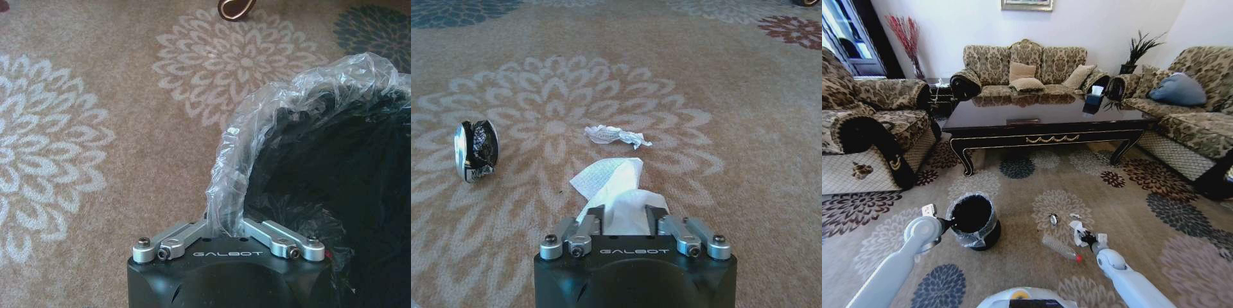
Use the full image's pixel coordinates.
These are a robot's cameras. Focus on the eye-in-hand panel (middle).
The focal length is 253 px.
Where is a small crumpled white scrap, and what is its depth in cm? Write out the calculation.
Location: (616, 136)
Opposite edges: (585, 131), (651, 142)
Size in pixels = √((651 - 585)² + (142 - 131)²) = 67 px
Physical size ≈ 8.9 cm
Distance = focal length × physical size / size in pixels = 253 × 8.9 / 67 = 33.6 cm
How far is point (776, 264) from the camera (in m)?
0.236
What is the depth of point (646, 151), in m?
0.331
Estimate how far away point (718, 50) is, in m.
0.544
